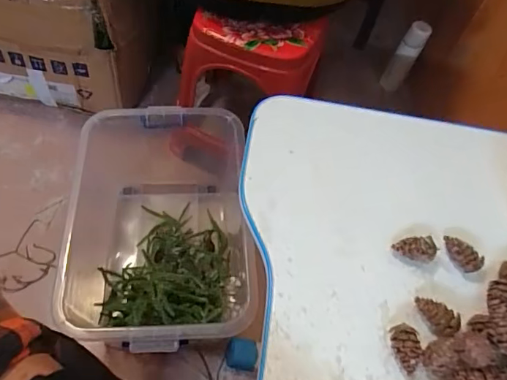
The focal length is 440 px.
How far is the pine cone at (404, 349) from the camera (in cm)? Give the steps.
Opposite edges: (398, 324), (413, 373)
True size ≈ 4.1 cm
Apparent size = sqrt((413 - 398)^2 + (373 - 324)^2) = 51 px
Depth = focal length * true size / apparent size = 440 * 4.1 / 51 = 35.4 cm
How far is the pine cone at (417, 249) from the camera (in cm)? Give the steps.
Opposite edges: (391, 249), (437, 249)
True size ≈ 4.2 cm
Apparent size = 437 - 391 = 46 px
Depth = focal length * true size / apparent size = 440 * 4.2 / 46 = 40.2 cm
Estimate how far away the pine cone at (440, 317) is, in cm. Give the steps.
Opposite edges: (414, 299), (460, 329)
True size ≈ 4.6 cm
Apparent size = sqrt((460 - 414)^2 + (329 - 299)^2) = 55 px
Depth = focal length * true size / apparent size = 440 * 4.6 / 55 = 36.8 cm
